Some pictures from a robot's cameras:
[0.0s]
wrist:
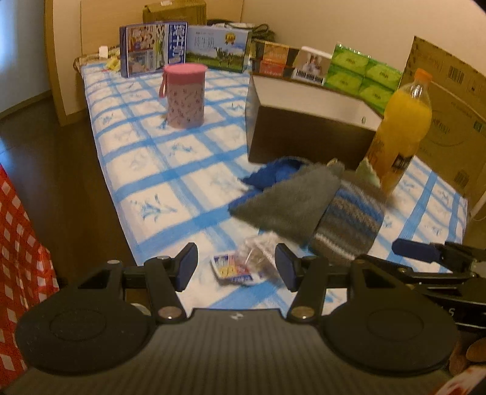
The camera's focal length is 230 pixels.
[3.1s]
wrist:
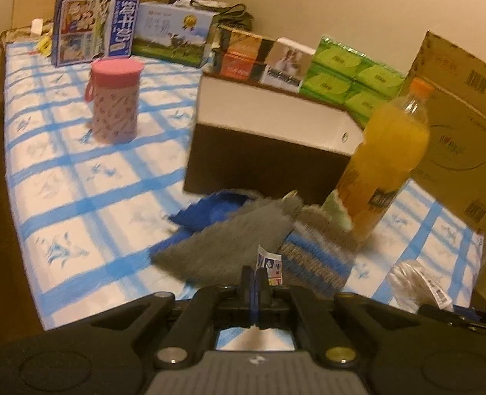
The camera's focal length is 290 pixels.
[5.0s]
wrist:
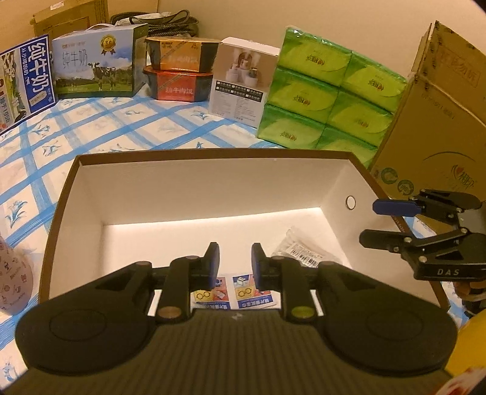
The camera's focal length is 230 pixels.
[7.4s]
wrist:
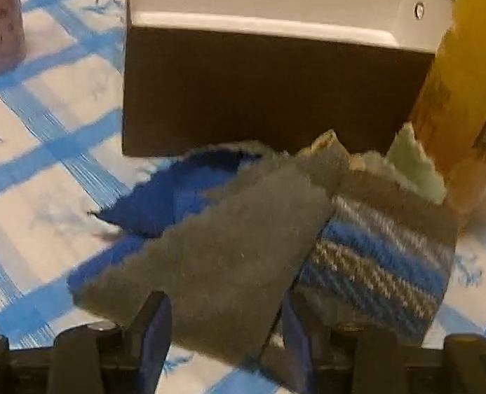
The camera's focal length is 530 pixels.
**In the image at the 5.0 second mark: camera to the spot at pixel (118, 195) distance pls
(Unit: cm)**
23.4

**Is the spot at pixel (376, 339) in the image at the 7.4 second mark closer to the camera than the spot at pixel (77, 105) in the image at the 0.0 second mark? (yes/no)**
yes

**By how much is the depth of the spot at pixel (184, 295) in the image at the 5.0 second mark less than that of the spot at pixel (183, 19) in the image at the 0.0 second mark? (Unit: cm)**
110.1

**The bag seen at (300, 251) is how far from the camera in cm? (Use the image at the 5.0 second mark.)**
29.1

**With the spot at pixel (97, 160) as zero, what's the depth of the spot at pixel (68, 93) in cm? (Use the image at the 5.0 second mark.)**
29.6

